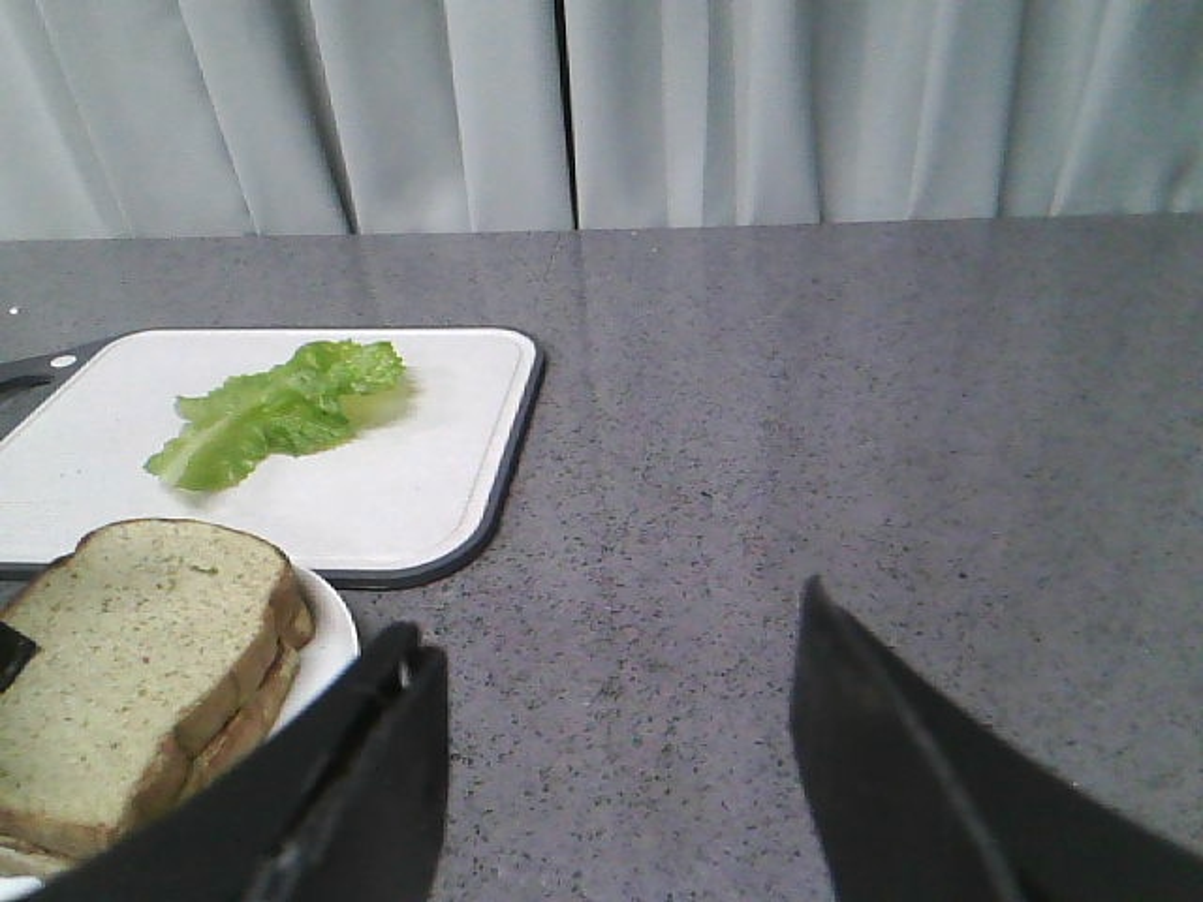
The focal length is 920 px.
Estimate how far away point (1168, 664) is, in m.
0.368
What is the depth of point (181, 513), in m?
0.481
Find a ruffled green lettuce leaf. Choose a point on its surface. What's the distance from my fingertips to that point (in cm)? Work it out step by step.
Where the fingertips would meet: at (619, 683), depth ≈ 11.7 cm
Ruffled green lettuce leaf: at (281, 408), depth ≈ 52.9 cm
Forward = object depth - fingertip depth = 52.9 - 11.7 = 41.2 cm
Right of the fingertips ≈ -18.3 cm
Down from the fingertips ≈ -4.4 cm
Straight-line distance = √(forward² + right² + down²) = √(41.2² + (-18.3)² + (-4.4)²) = 45.3 cm
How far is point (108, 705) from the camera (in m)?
0.334
